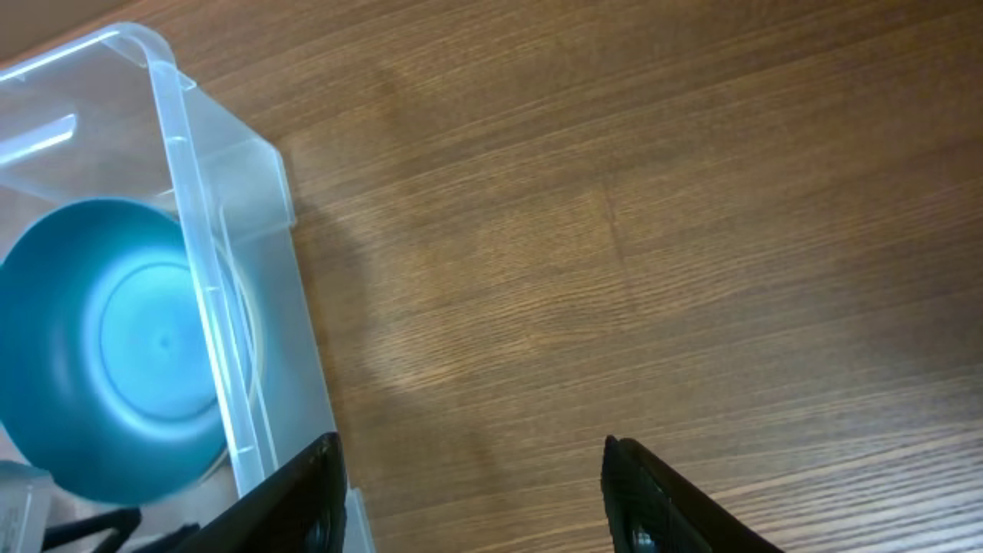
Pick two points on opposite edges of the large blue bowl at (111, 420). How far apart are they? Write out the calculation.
True span ≈ 20.5 cm
Edge pixels: (68, 207), (127, 504)
Span in pixels = √((127 − 68)² + (504 − 207)²) = 303 px
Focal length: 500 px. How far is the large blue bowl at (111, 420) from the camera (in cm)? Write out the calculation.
Distance = focal length × true span ÷ span in pixels = 500 × 20.5 ÷ 303 = 33.8 cm
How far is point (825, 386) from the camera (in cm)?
31.7
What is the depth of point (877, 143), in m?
0.324
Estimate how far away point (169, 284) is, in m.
0.371
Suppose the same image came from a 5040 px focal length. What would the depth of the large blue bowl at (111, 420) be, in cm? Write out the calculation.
Distance = focal length × true span ÷ span in pixels = 5040 × 20.5 ÷ 303 = 341.0 cm
